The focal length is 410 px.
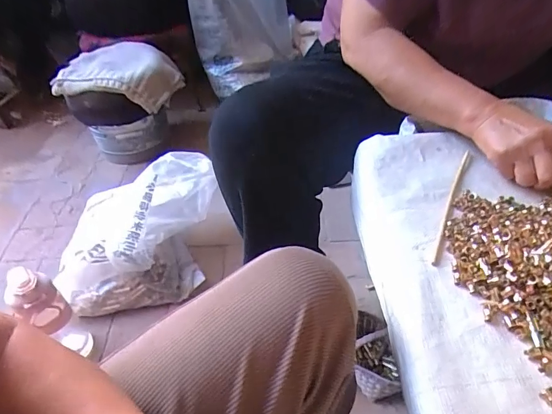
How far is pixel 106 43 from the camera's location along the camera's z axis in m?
1.19

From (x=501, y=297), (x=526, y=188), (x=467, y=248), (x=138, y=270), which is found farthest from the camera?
(x=138, y=270)

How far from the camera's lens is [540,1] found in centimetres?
60.1

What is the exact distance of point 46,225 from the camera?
1107 mm

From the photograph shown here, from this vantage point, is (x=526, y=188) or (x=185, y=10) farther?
(x=185, y=10)

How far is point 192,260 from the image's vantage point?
1.01 metres

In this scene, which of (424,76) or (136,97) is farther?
(136,97)

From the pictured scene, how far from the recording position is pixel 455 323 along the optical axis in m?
0.37

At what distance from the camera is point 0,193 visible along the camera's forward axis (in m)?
1.23

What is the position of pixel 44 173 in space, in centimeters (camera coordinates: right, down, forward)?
(-70.5, -10.1, 127.5)

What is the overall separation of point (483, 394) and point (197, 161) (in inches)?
28.46

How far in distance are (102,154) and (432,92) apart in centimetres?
102.9

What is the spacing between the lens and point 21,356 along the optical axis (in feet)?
0.94

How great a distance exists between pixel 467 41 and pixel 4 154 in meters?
1.38

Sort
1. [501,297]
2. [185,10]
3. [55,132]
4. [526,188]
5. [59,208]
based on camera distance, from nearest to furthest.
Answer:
[501,297] < [526,188] < [185,10] < [59,208] < [55,132]

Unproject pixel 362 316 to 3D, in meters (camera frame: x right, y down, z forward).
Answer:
(0.168, 0.212, 0.785)

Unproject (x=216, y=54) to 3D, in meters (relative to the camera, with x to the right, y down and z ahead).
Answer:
(-0.181, -0.466, 1.261)

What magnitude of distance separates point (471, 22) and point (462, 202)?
0.31 m

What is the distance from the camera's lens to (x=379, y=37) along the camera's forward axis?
1.970 feet

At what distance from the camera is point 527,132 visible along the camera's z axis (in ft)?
1.56

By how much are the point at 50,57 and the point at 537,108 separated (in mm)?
1600

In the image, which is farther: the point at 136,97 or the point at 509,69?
the point at 136,97

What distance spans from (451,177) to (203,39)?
35.37 inches
